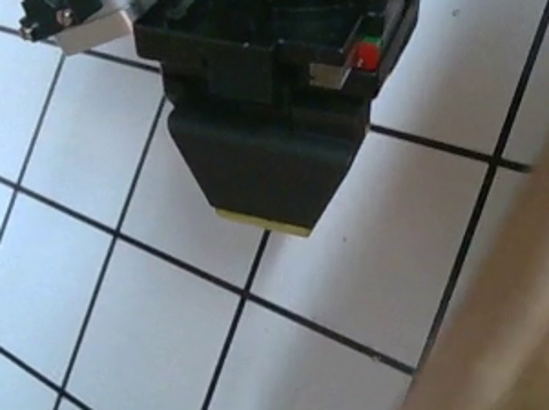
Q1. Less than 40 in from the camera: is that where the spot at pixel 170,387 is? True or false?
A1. True

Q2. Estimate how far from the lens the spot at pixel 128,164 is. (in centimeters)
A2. 43.1

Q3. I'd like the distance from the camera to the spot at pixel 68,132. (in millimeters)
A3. 465

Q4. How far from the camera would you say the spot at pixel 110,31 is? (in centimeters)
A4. 24.0

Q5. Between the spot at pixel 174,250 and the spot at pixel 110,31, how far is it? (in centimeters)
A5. 18.2

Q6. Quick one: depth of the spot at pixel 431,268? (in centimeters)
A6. 32.1

